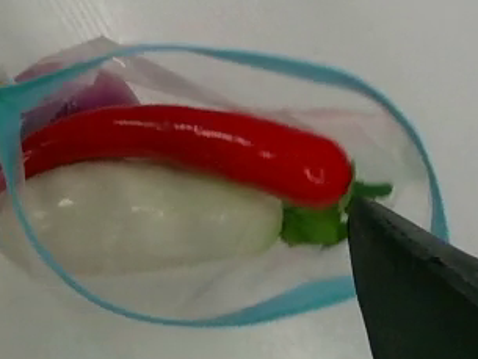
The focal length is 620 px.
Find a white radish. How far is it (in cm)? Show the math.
Position in the image: (105, 217)
Endpoints: (30, 222), (280, 208)
Size in pixels = sqrt((280 - 30)**2 + (222 - 208)**2) = 250 px
Real size ~ 10.4 cm
Distance = focal length * real size / size in pixels = 620 * 10.4 / 250 = 25.8 cm
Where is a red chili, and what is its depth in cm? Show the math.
Position in the image: (301, 166)
Endpoints: (31, 134), (349, 167)
Size in pixels = sqrt((349 - 31)**2 + (167 - 134)**2) = 320 px
Real size ~ 12.8 cm
Distance = focal length * real size / size in pixels = 620 * 12.8 / 320 = 24.8 cm
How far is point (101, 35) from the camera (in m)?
0.392
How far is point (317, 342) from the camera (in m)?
0.358
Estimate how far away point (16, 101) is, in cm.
21.4
